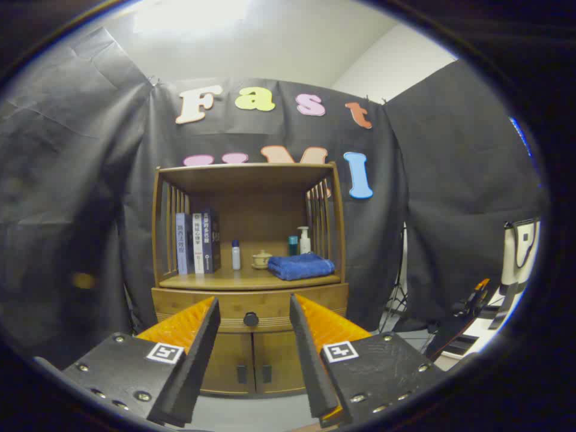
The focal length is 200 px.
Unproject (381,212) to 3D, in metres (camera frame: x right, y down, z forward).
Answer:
(0.564, -0.028, 1.080)

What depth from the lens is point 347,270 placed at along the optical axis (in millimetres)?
1005

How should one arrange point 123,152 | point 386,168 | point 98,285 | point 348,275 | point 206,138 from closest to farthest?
point 98,285, point 123,152, point 206,138, point 348,275, point 386,168

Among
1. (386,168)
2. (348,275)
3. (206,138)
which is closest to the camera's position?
(206,138)

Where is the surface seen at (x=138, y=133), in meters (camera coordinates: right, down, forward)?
(-0.750, -0.517, 0.713)

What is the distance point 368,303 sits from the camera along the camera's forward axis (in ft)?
3.534

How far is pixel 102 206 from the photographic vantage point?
0.522 metres

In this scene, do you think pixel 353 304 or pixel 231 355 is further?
pixel 353 304

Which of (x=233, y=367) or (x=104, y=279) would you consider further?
(x=104, y=279)

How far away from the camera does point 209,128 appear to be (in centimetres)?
90.0

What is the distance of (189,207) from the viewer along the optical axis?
807mm

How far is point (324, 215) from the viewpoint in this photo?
0.712m

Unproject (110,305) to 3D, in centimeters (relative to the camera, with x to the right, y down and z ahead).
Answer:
(-71.6, 42.6, 47.3)

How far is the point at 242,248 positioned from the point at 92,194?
2.313ft

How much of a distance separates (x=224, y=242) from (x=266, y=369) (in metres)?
0.628

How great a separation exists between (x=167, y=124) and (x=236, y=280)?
1002 millimetres

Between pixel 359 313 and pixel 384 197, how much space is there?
83.8cm

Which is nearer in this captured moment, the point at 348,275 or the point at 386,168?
the point at 348,275

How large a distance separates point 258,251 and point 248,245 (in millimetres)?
57

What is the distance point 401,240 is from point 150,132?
1677mm

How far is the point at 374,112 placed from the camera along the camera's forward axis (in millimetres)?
1232

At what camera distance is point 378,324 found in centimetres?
113.1

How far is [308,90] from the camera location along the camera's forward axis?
109.2cm
